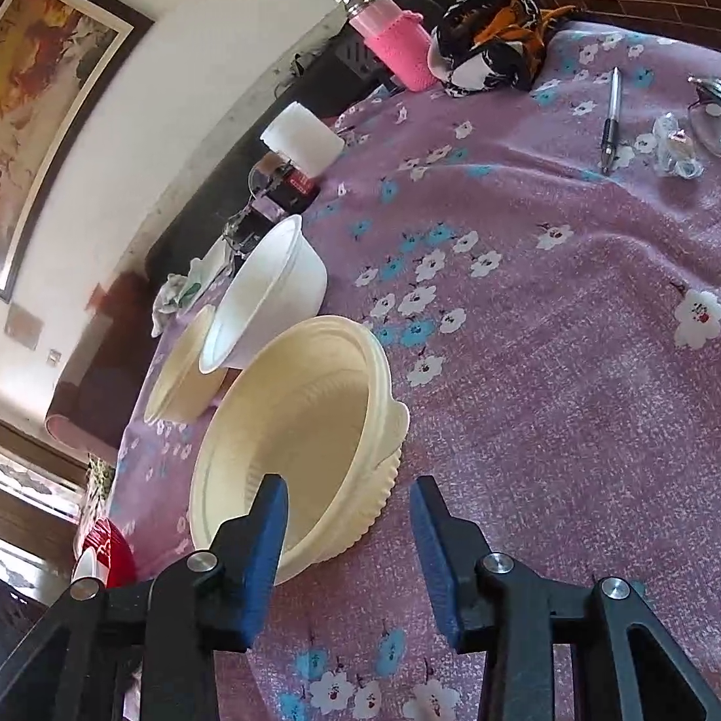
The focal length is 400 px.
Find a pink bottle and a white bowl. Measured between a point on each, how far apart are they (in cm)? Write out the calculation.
Pink bottle: at (397, 50), depth ~ 39.4 cm
White bowl: at (280, 287), depth ~ 26.7 cm
Gap in the image plane ~ 38.6 cm
Depth gap = 39.4 - 26.7 = 12.7 cm
Total distance = sqrt(gap in the image plane**2 + depth gap**2) = sqrt(38.6**2 + 12.7**2) = 40.6 cm
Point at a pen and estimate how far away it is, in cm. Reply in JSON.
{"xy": [611, 127], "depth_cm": 17.3}
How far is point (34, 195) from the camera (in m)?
1.49
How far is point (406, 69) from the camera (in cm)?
41.7
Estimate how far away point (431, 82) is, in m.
0.42
